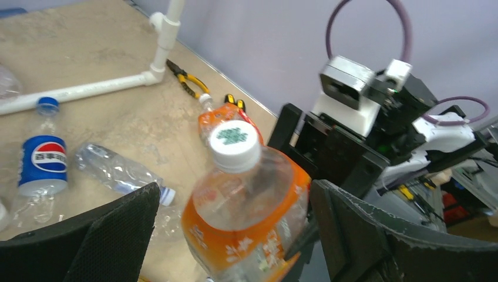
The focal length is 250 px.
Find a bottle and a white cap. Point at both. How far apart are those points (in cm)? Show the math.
Bottle: pixel (246, 210), depth ≈ 16.7 cm
White cap: pixel (234, 139), depth ≈ 14.8 cm
Difference across the image ≈ 4.7 cm
Depth difference = 16.7 − 14.8 = 1.9 cm
Distance = √(difference across the image² + depth difference²) = √(4.7² + 1.9²) = 5.1 cm
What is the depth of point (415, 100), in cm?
26.1
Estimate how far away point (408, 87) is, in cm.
26.5
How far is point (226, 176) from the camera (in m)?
0.16
